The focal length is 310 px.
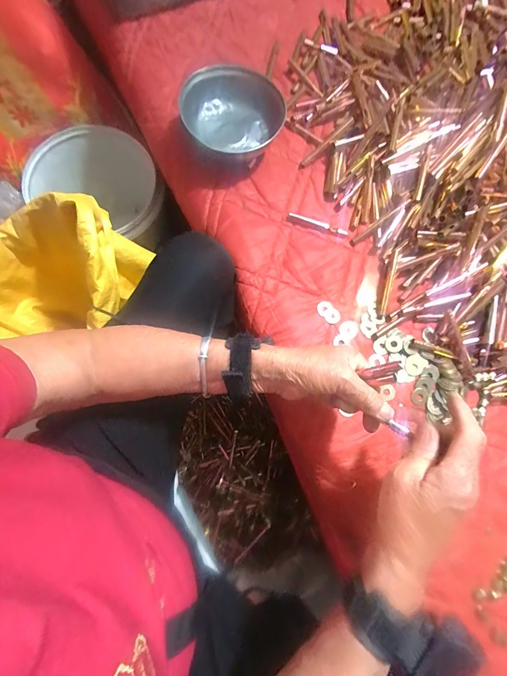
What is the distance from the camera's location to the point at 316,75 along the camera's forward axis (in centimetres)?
50.3

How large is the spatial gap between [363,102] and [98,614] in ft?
2.161

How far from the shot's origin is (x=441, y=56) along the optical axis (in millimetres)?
505

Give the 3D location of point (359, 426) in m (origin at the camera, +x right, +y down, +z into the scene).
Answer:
(0.132, 0.109, 0.381)

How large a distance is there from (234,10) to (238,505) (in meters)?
0.935

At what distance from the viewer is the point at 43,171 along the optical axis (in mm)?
683

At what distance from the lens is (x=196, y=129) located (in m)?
0.431

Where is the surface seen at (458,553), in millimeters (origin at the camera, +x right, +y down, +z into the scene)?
(239, 251, 358)

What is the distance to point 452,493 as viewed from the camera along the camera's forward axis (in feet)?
0.773

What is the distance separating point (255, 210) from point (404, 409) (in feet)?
1.111

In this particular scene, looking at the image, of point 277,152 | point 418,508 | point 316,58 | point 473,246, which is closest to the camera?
point 418,508

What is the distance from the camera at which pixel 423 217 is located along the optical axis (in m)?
0.425

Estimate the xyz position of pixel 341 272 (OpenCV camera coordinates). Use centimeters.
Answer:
(12.4, -9.2, 43.4)

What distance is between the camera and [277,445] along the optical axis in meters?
0.683

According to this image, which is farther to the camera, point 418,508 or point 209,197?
point 209,197

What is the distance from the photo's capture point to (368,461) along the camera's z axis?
37.3 cm

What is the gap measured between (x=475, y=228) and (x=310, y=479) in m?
0.389

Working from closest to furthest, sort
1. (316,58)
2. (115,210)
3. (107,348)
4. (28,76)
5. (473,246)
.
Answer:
(107,348), (473,246), (316,58), (28,76), (115,210)

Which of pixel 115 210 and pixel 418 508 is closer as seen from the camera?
pixel 418 508

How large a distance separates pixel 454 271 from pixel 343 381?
274 millimetres

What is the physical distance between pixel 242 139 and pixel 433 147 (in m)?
0.272

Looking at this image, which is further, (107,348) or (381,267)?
(381,267)

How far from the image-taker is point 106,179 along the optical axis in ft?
2.428
